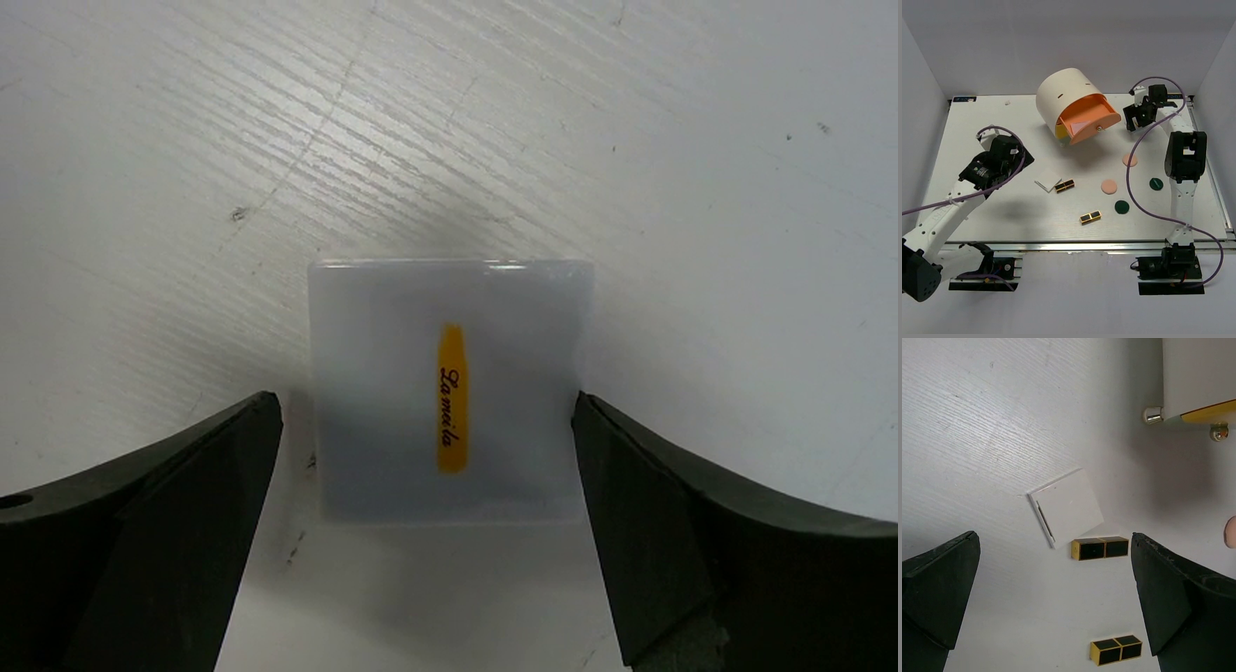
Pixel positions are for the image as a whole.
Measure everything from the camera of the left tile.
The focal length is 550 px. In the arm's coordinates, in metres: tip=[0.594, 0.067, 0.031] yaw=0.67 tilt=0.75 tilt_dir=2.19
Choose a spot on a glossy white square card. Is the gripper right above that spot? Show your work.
Glossy white square card: at (450, 385)
Where the gripper would land: (425, 395)
Error right in the picture ≈ 0.007 m
Error up in the picture ≈ 0.004 m
Picture right, in the arm's axes = (cos(yaw), sin(yaw)) = (cos(0.67), sin(0.67)) = (0.784, 0.621)
Picture up, in the arm's axes = (-sin(yaw), cos(yaw)) = (-0.621, 0.784)
Move = error right * picture right + error up * picture up = 0.007 * (0.784, 0.621) + 0.004 * (-0.621, 0.784) = (0.003, 0.007) m
Goal = tip + move = (0.594, 0.067) + (0.003, 0.007) = (0.597, 0.074) m
Distance to move = sqrt(0.003^2 + 0.007^2) = 0.008 m
Lined up (within 0.02 m)? 0.008 < 0.02, so yes
